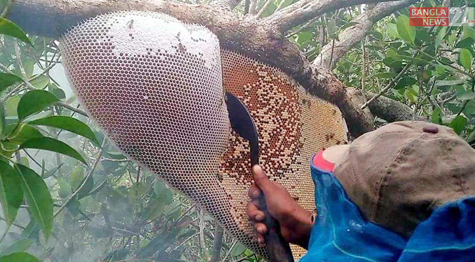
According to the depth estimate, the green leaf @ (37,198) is 82.4 cm from the camera.
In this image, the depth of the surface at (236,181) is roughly 97.0 cm.
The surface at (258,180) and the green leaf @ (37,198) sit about 31.2 cm from each other.
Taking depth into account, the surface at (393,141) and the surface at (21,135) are 44.7 cm apart.
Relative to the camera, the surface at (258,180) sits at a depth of 95.8 cm.
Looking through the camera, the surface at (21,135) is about 80.5 cm away.
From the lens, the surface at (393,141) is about 75.6 cm away.
